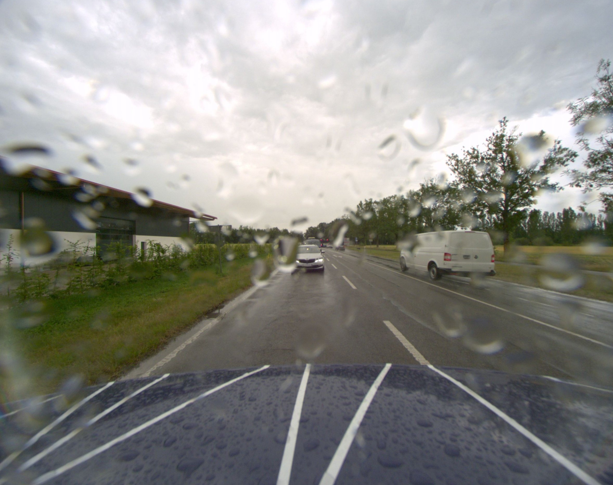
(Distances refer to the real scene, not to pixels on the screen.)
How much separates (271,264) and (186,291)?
781 cm

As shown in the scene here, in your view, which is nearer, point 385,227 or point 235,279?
point 235,279

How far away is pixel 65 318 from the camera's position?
6.26 meters

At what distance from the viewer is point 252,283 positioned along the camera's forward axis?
9489mm

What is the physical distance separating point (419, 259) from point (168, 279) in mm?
11742

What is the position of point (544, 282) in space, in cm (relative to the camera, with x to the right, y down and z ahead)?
(1040, 174, 1019)

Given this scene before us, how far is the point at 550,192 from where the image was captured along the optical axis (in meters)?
19.1

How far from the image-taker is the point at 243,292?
25.9 ft

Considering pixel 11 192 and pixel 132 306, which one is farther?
pixel 11 192

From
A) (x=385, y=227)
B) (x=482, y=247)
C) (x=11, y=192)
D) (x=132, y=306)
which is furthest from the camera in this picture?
(x=385, y=227)

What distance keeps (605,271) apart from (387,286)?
14914 millimetres

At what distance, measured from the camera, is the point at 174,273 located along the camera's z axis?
12767 mm

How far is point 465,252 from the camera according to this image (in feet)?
24.0

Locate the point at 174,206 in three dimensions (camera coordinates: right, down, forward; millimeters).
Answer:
(-17999, -4865, 32750)

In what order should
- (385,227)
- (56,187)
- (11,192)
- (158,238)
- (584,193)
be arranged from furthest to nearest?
(385,227)
(158,238)
(56,187)
(11,192)
(584,193)

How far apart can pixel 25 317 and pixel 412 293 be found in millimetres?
10387

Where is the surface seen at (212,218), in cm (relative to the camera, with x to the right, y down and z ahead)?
(-1827, -465, 4666)

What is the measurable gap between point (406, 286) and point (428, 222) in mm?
31380

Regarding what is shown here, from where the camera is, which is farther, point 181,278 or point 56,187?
point 56,187

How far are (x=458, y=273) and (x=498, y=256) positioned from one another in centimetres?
118

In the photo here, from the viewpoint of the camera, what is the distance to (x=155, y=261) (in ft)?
37.0

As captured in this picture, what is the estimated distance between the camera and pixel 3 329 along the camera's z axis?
5.27 m

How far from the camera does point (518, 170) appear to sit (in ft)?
74.9
